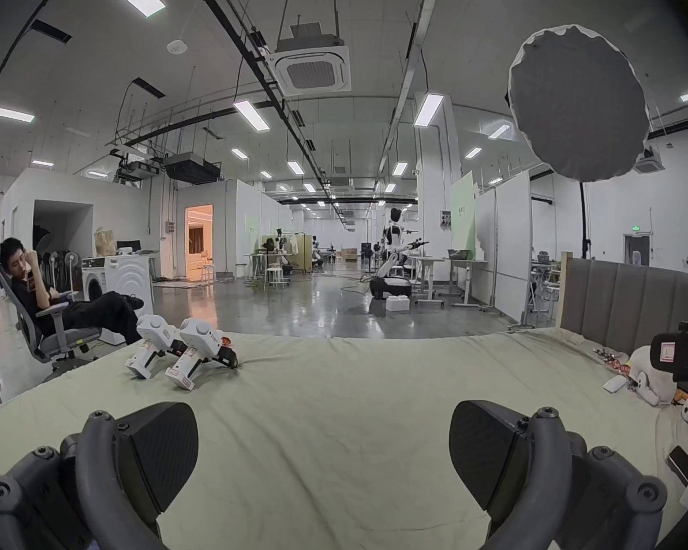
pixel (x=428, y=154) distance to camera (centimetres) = 562
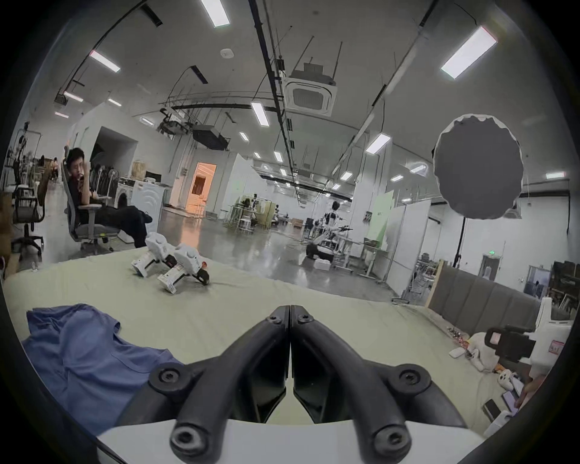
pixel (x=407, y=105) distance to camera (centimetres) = 307
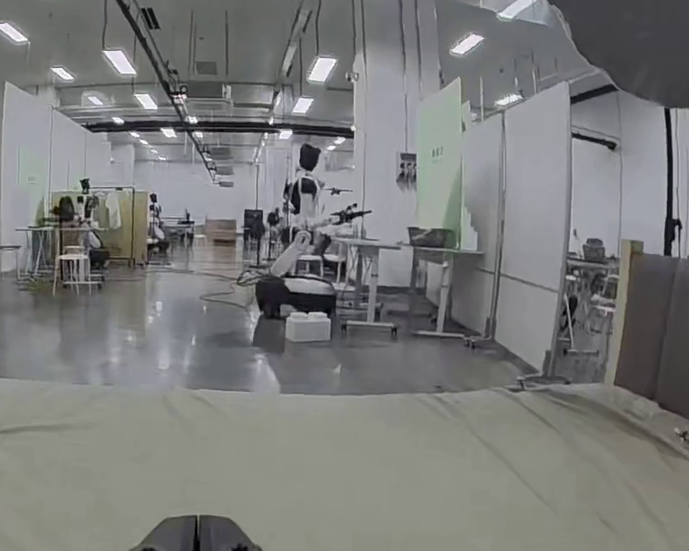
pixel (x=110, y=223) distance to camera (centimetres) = 645
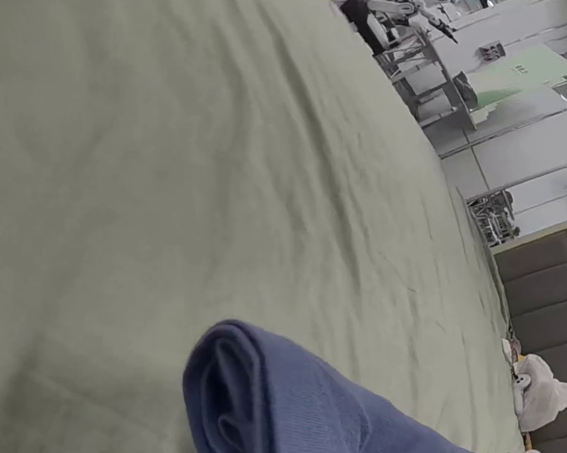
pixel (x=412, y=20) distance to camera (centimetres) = 354
